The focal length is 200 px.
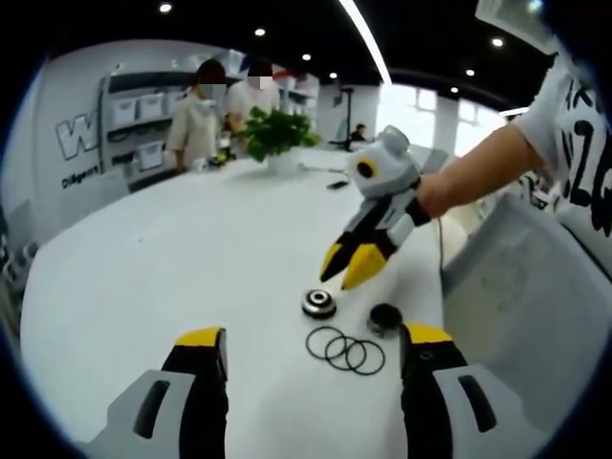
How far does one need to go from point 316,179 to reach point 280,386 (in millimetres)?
734

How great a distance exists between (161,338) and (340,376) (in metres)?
0.208

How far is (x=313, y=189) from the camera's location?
0.659 m

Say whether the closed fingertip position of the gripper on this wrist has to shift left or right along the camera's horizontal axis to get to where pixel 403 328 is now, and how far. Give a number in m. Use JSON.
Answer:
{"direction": "right", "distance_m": 0.050}

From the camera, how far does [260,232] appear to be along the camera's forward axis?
401mm

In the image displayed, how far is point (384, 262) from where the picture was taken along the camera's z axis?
0.193 m

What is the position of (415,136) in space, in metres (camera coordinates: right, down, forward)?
(2.320, -2.190, 3.708)

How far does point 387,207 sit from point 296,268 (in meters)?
0.161

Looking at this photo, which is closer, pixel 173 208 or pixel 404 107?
pixel 173 208

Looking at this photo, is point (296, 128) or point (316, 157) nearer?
point (296, 128)

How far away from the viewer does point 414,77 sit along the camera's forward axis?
3148 mm

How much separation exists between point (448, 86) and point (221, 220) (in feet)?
17.408

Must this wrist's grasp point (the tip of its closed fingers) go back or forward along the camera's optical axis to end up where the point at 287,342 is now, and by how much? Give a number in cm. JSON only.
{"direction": "forward", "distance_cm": 8.0}

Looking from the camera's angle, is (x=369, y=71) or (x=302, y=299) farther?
(x=369, y=71)

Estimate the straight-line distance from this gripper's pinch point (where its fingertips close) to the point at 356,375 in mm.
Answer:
101

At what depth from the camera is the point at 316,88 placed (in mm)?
3684

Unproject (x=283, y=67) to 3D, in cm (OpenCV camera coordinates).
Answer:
(-54.4, -333.7, 301.7)

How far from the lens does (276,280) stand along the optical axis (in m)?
0.282

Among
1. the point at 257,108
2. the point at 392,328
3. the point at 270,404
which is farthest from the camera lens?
the point at 257,108

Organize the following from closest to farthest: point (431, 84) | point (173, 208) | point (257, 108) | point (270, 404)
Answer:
point (270, 404), point (173, 208), point (257, 108), point (431, 84)

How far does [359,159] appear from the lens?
8.94 inches

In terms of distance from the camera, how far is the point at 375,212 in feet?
0.807

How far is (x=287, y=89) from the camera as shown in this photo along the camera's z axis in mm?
2895

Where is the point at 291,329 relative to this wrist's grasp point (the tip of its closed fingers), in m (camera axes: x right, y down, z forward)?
(-0.026, 0.048, 0.096)

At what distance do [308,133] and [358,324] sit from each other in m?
0.757

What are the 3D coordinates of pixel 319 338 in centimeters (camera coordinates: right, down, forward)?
(1.0, 11.3, 20.3)

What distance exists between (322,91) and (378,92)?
4.249ft
